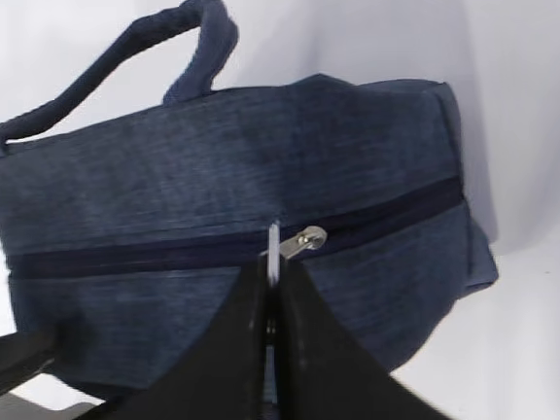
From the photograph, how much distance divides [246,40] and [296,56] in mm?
47

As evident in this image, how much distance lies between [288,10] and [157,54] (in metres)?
0.129

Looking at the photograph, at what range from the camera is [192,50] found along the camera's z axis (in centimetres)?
40.3

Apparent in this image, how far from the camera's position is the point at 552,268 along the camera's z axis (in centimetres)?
30.4

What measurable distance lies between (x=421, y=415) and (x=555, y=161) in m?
0.285

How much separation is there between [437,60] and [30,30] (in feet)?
1.345

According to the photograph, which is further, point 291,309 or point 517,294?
point 517,294

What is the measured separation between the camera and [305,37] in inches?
14.18

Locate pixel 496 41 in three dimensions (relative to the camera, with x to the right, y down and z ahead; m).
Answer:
(0.137, -0.107, 0.303)

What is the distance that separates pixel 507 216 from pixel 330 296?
7.13 inches

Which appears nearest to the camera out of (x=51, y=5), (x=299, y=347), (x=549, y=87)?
(x=299, y=347)

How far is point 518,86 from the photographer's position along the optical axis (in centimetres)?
30.0

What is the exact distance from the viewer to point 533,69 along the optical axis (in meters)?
0.296

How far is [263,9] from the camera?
37.2 cm

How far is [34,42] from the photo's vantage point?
1.599ft

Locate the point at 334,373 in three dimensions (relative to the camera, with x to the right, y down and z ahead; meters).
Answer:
(0.008, 0.025, 0.073)

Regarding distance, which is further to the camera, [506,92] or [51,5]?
[51,5]

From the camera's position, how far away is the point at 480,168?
316 mm

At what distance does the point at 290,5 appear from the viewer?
0.363 metres

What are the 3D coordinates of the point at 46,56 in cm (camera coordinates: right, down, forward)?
(-23.9, -15.7, 48.3)

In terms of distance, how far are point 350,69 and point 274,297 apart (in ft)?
0.902

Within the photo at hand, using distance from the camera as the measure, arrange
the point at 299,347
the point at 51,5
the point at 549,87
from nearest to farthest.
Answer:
the point at 299,347, the point at 549,87, the point at 51,5

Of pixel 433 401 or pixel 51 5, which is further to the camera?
pixel 51 5
